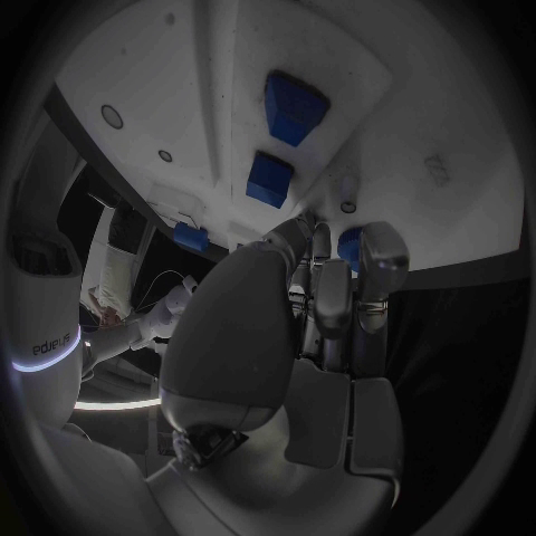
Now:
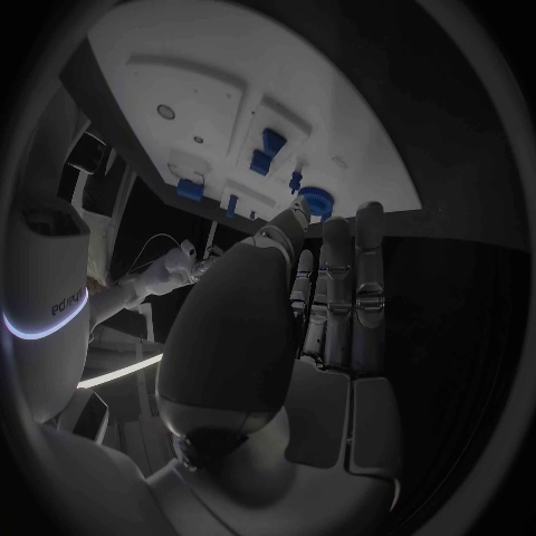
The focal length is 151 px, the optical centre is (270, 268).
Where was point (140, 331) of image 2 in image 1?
[154, 369]
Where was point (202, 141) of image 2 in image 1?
[171, 158]
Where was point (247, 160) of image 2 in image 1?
[246, 181]
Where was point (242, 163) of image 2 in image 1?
[240, 190]
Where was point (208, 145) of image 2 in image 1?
[182, 165]
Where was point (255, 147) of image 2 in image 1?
[254, 147]
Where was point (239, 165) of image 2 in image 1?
[236, 195]
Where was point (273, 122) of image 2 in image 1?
[284, 47]
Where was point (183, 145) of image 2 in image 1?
[155, 171]
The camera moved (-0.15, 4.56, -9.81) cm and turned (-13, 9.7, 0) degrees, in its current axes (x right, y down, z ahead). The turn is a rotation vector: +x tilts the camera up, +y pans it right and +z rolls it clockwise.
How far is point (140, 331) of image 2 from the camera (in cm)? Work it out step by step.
In image 1: (154, 369)
Lens distortion: too large to triangulate
Estimated depth ≈ 109.2 cm
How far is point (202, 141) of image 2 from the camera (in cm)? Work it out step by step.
In image 1: (171, 158)
Lens distortion: too large to triangulate
Estimated depth ≈ 15.4 cm
